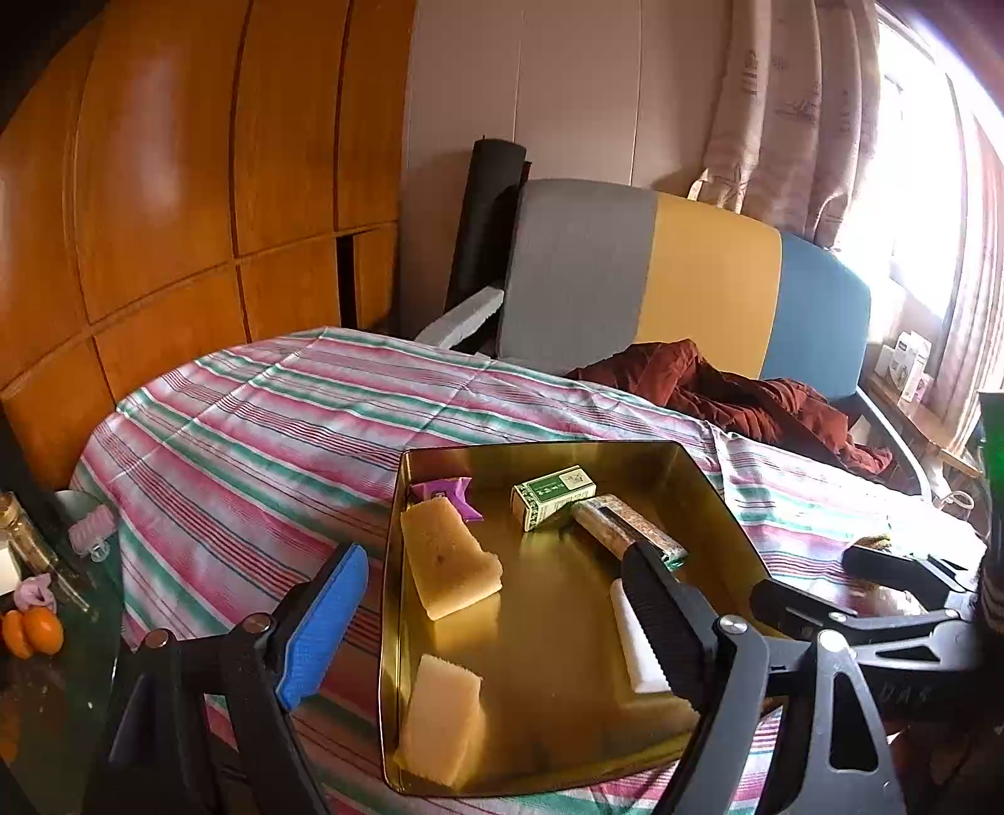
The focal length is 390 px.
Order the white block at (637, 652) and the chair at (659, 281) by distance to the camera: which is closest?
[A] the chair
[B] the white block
B
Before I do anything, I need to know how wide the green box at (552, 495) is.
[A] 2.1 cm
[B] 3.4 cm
B
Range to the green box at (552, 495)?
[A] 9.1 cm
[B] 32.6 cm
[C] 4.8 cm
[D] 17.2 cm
B
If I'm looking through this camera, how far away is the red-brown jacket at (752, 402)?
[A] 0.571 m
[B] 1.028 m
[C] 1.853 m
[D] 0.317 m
A
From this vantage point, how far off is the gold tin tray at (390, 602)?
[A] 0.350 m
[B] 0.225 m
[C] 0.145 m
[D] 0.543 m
B
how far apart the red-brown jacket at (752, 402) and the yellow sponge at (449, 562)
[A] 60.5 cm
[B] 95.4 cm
A
